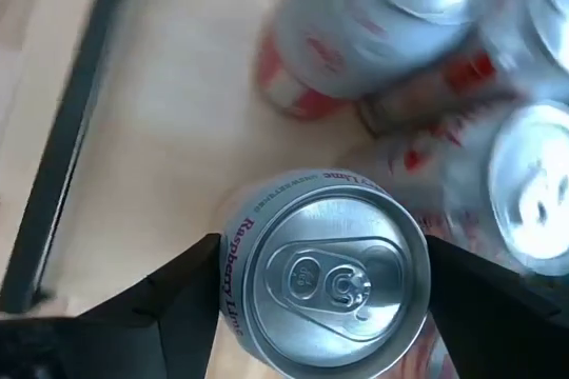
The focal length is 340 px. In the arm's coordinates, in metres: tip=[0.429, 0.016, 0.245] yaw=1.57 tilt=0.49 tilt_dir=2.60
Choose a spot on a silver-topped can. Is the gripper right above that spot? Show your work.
Silver-topped can: at (324, 278)
Spot straight below the gripper: (331, 247)
Error right in the picture ≈ -0.009 m
Error up in the picture ≈ -0.006 m
Picture right, in the arm's axes = (cos(yaw), sin(yaw)) = (cos(1.57), sin(1.57)) = (0.001, 1.000)
Picture up, in the arm's axes = (-sin(yaw), cos(yaw)) = (-1.000, 0.001)
Move = error right × picture right + error up × picture up = -0.009 × (0.001, 1.000) + (-0.006) × (-1.000, 0.001) = (0.006, -0.009) m
Goal = tip + move = (0.429, 0.016) + (0.006, -0.009) = (0.435, 0.007) m
Distance to move = √(0.006² + (-0.009)²) = 0.011 m
Lined up (within 0.02 m)? 0.011 < 0.02, so yes
